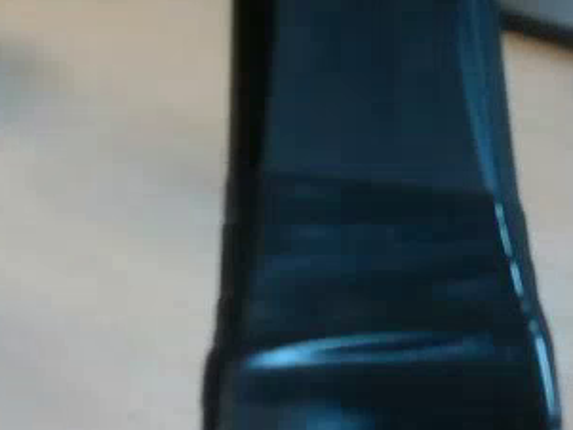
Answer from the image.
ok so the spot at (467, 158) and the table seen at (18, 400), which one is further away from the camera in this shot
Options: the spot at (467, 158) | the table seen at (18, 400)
the table seen at (18, 400)
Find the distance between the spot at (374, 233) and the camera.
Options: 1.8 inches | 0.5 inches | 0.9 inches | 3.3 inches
3.3 inches
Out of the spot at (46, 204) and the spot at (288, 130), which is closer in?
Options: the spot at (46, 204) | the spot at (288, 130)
the spot at (288, 130)
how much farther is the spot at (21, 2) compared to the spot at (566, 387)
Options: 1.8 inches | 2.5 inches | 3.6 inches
1.8 inches
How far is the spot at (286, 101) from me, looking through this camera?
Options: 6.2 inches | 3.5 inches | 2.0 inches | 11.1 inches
3.5 inches
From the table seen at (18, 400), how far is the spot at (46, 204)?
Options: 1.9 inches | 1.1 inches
1.9 inches
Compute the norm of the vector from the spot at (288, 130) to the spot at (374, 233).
0.4 inches
